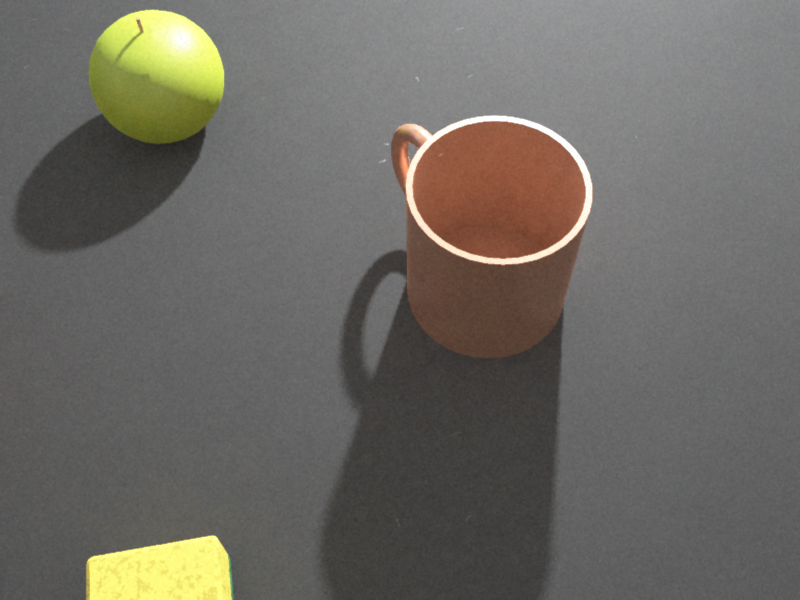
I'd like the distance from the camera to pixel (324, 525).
45.8 centimeters
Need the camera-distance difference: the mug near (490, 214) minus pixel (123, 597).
13.0 centimeters
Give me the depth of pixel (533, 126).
46.4 centimeters
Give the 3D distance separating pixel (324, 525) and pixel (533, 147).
22.2 centimeters
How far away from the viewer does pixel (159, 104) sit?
53.3 centimeters
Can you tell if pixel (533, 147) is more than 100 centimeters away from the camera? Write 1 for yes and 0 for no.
0
